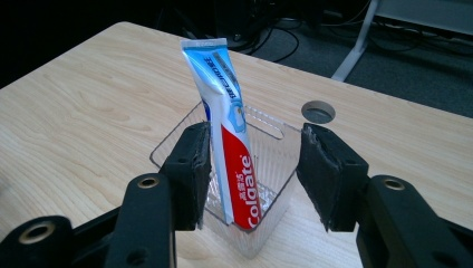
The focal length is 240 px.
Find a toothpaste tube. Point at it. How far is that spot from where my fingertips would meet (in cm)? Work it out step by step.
Where the fingertips would meet: at (255, 152), depth ≈ 11.2 cm
Toothpaste tube: at (205, 53), depth ≈ 19.8 cm
Ahead = object depth − fingertip depth = 19.8 − 11.2 = 8.6 cm
Right of the fingertips ≈ -3.3 cm
Down from the fingertips ≈ -7.5 cm
Straight-line distance = √(ahead² + right² + down²) = √(8.6² + (-3.3)² + (-7.5)²) = 11.9 cm
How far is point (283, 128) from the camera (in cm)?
20.9
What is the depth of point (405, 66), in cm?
138.5
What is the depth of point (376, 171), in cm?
29.7
